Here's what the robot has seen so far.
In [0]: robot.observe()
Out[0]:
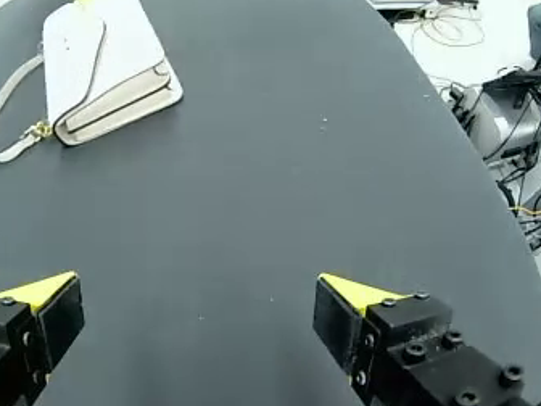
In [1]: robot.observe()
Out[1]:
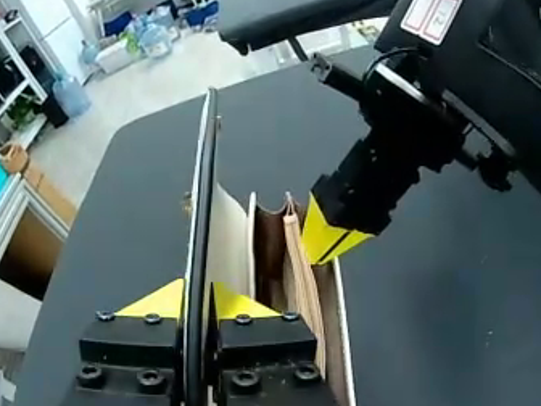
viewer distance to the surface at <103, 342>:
7 centimetres.
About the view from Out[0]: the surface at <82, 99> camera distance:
26 centimetres.
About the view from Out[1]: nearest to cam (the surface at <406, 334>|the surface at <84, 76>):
The surface at <406, 334>.
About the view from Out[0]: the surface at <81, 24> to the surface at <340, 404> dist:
44 centimetres.
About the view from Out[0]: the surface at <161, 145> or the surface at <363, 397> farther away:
The surface at <161, 145>.
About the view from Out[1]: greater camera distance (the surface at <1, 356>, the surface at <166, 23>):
The surface at <166, 23>.
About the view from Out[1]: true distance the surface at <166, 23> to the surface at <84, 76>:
125 centimetres.
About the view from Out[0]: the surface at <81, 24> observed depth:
30 centimetres.
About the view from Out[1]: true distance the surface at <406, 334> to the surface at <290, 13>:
90 centimetres.
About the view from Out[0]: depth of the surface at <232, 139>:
31 centimetres.
